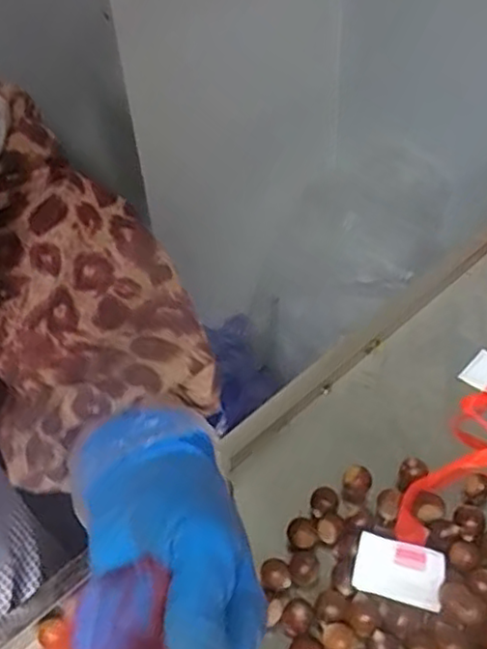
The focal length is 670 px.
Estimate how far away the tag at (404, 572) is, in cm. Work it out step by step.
Opposite edges: (354, 559), (443, 583)
Real span ≈ 6.4 cm
Span in the image = √((443 − 354)² + (583 − 559)²) = 92 px
Distance = focal length × real span ÷ span in the image = 670 × 6.4 ÷ 92 = 46.6 cm
